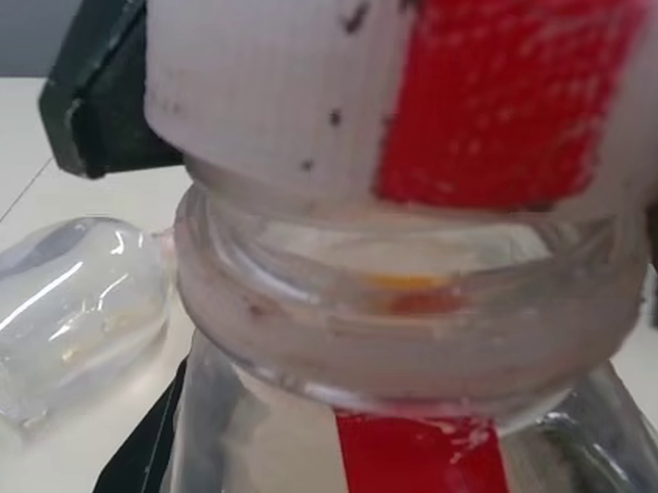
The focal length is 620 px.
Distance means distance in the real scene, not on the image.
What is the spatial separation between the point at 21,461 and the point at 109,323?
0.070m

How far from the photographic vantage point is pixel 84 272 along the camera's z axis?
27.8 cm

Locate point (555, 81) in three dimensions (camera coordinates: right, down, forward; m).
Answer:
(0.018, -0.013, 0.049)

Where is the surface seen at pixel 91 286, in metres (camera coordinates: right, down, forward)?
(-0.108, 0.018, 0.277)

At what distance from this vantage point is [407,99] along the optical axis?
0.051 m

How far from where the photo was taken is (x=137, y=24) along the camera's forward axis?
59 mm

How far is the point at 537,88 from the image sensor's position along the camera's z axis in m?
0.049

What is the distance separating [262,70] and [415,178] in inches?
0.62

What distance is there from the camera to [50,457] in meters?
0.239

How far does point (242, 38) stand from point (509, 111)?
2.2 centimetres

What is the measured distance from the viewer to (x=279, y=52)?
0.051 m

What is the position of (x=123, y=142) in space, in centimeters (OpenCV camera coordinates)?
(-2.0, -1.0, 6.1)

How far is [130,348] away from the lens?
287mm

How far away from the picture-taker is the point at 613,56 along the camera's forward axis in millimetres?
49

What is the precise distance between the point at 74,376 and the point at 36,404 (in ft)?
0.066

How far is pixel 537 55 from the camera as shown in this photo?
0.048 m

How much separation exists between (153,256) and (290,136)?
0.256 metres
